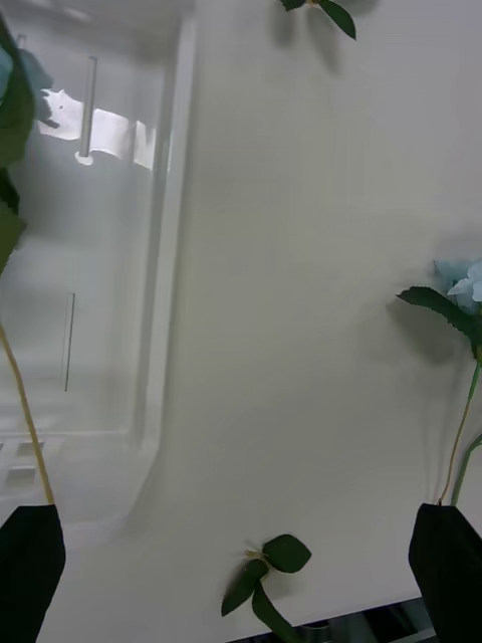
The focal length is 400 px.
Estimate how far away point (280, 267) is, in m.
0.368
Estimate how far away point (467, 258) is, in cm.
45.4
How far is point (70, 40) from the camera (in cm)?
28.8
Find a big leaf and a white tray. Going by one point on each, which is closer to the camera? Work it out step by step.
Big leaf: at (290, 555), depth ~ 37.6 cm
White tray: at (89, 291), depth ~ 30.2 cm
Compare the depths: 30.2 < 37.6
Closer: white tray
